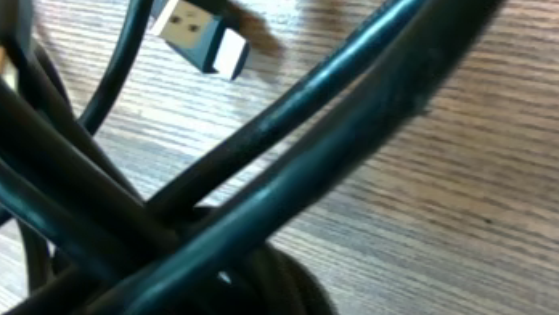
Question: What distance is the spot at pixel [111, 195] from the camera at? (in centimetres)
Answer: 7.8 centimetres

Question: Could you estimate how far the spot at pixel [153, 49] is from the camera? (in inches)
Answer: 7.7 inches

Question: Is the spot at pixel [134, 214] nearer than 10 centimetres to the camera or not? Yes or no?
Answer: yes

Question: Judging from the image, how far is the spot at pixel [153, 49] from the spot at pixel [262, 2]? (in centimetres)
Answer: 5.1 centimetres

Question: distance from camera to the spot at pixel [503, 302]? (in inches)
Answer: 5.9 inches

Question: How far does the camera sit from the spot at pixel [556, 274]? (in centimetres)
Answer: 14.0 centimetres

